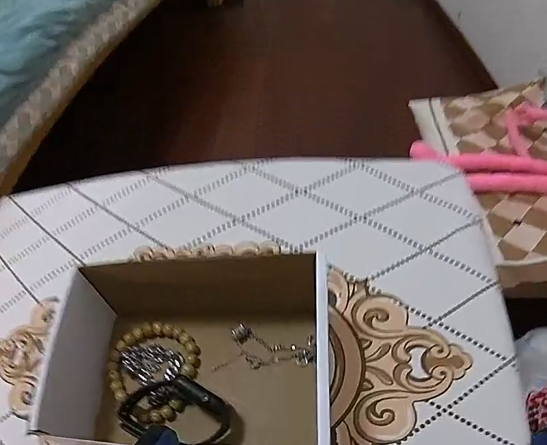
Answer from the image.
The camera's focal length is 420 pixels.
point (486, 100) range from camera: 79.0 centimeters
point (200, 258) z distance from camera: 26.3 centimeters
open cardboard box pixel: (323, 337)
